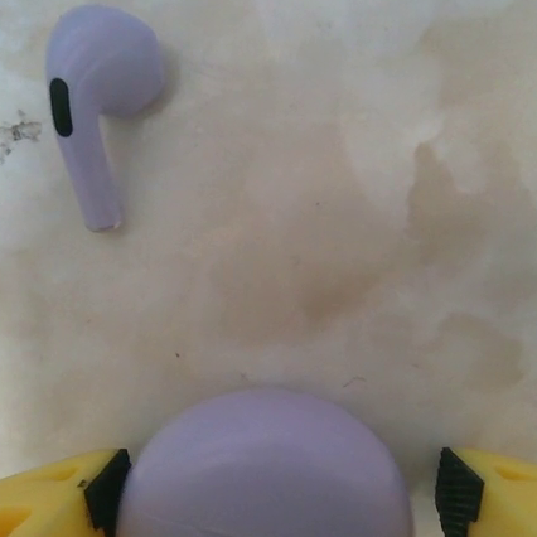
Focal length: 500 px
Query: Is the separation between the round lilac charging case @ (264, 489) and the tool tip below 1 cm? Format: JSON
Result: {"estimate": false}
